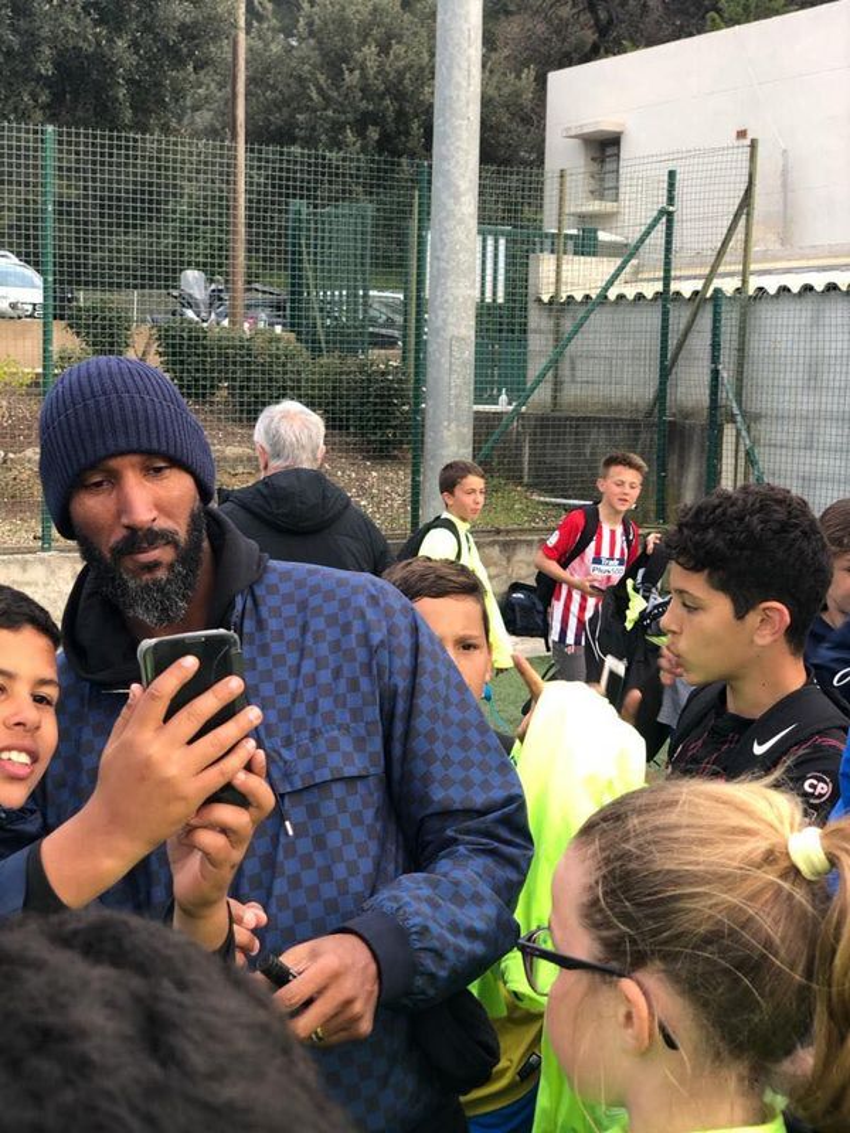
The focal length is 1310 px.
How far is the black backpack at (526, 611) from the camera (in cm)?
778.1
